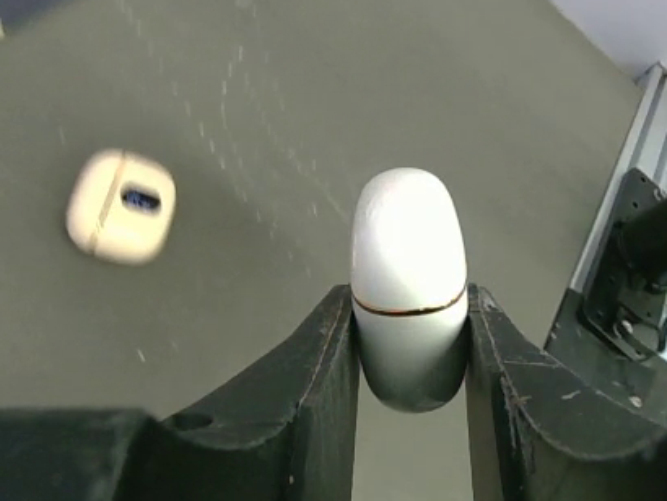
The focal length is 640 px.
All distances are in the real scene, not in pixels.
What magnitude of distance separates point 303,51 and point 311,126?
6.3 cm

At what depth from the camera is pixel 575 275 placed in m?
0.469

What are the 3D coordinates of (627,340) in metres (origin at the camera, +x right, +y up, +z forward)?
(0.216, -0.067, 0.449)

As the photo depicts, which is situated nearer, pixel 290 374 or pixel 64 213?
pixel 290 374

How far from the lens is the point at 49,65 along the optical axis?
0.354 m

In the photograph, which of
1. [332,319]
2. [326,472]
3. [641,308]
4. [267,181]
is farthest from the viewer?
[641,308]

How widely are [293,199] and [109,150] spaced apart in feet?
0.341

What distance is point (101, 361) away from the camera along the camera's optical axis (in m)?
0.302

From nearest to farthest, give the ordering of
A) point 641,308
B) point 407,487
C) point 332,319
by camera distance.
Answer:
point 332,319 < point 407,487 < point 641,308

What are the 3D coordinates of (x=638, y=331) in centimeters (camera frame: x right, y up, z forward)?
(22.8, -6.1, 45.5)

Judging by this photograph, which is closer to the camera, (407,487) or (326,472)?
(326,472)

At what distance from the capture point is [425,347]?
0.394ft

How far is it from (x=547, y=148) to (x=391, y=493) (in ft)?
1.060

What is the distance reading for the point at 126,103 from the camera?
1.196 feet

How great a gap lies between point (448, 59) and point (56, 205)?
12.90 inches

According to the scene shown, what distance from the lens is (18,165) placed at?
1.062ft

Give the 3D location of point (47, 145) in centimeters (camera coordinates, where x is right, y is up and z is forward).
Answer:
(-14.3, 5.3, 33.4)

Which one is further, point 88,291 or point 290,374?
point 88,291

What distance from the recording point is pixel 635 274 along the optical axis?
0.478 m

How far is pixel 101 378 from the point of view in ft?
0.982

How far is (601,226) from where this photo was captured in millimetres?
507

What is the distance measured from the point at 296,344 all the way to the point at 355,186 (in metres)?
0.308

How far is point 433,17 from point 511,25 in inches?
3.96
